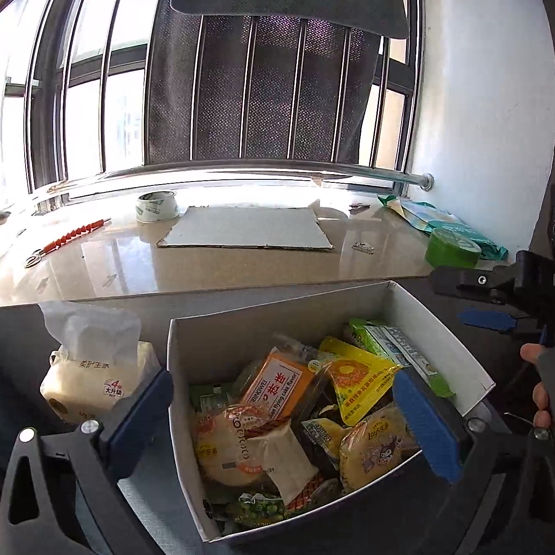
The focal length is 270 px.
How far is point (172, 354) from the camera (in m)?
0.227
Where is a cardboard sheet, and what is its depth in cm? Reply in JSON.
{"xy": [247, 230], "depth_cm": 44.8}
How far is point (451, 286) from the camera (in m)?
0.137
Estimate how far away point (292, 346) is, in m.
0.286
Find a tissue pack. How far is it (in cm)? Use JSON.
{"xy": [91, 373], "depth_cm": 21.4}
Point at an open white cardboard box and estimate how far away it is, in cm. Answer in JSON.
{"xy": [247, 330], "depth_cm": 28.9}
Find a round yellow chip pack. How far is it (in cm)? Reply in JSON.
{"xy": [373, 447], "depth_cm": 20.5}
